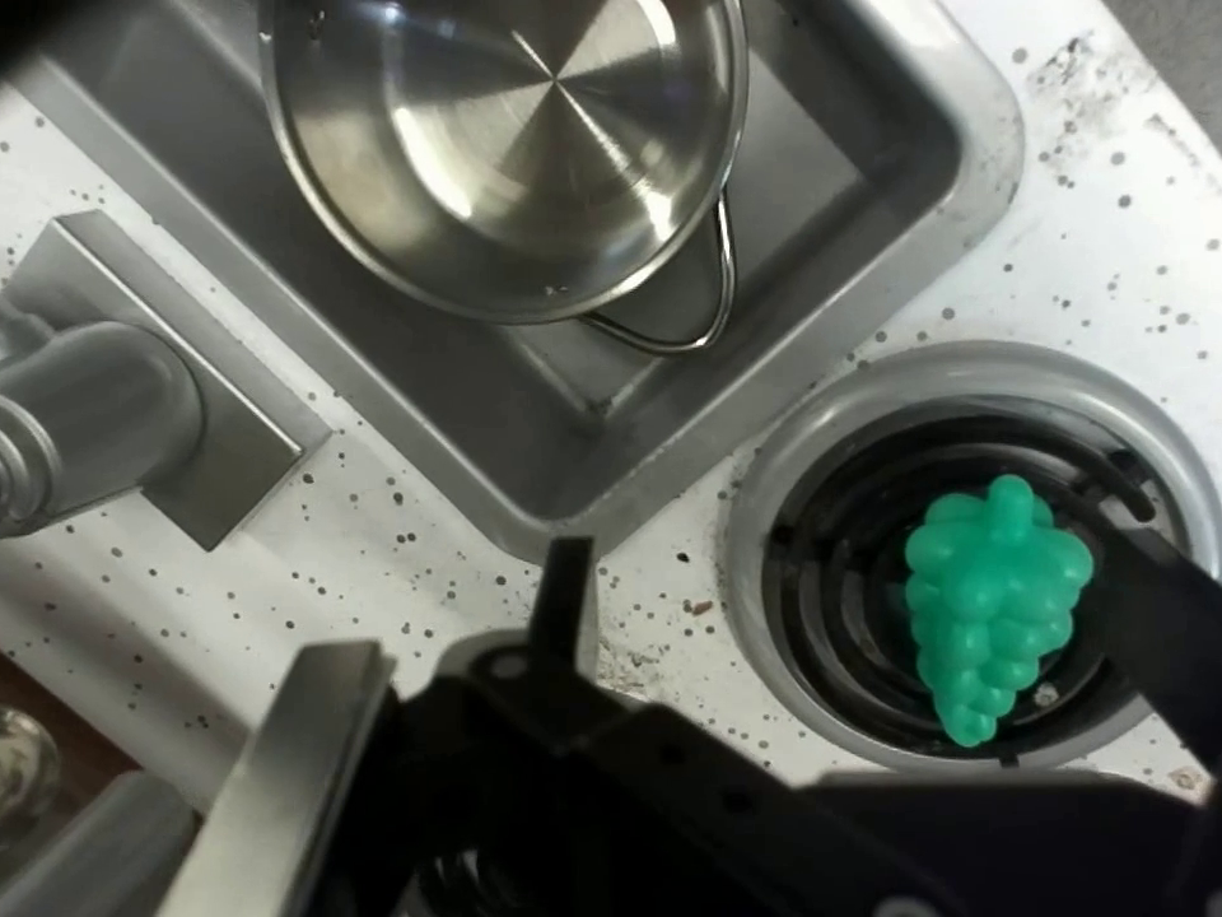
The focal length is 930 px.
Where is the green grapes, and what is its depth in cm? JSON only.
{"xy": [989, 599], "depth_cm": 20.6}
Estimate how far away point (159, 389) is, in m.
0.25
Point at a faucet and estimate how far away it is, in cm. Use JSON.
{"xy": [66, 406], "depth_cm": 22.1}
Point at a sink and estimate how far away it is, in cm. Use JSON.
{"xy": [724, 413], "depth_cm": 25.4}
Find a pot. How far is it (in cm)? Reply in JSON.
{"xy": [513, 228], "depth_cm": 28.1}
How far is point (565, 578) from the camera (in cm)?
13.7
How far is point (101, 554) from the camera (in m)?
0.30
